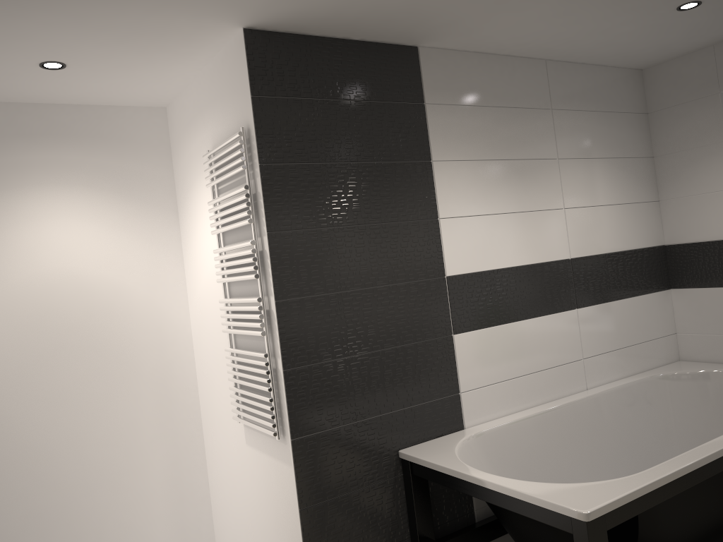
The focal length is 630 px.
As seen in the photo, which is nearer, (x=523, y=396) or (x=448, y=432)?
(x=448, y=432)

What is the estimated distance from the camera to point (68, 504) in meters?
3.13

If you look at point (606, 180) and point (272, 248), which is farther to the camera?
point (606, 180)

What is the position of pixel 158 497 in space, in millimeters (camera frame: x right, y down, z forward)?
(-1090, 1325, 3360)

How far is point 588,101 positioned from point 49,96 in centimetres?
294

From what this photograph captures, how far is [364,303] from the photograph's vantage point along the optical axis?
9.00 ft

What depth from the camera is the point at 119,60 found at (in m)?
2.75

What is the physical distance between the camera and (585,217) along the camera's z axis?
3566mm

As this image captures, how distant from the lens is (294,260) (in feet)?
8.47

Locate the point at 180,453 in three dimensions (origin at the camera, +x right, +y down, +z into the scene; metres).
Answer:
(-1.00, 1.12, 3.44)

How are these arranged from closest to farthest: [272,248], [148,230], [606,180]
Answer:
[272,248], [148,230], [606,180]

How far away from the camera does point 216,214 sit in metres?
2.86

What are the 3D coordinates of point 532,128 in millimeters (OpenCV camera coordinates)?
(929, -664, 3395)

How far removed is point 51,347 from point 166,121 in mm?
1364

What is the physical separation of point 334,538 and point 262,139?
1665mm

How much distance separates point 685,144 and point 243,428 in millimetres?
3033

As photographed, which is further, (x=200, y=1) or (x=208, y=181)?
(x=208, y=181)

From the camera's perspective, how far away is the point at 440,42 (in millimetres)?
3018

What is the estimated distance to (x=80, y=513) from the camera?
3.16 metres

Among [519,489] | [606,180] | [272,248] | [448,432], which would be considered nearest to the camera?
[519,489]

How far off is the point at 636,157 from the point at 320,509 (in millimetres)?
2807

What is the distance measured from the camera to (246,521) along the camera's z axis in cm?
304

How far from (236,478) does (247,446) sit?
29 centimetres
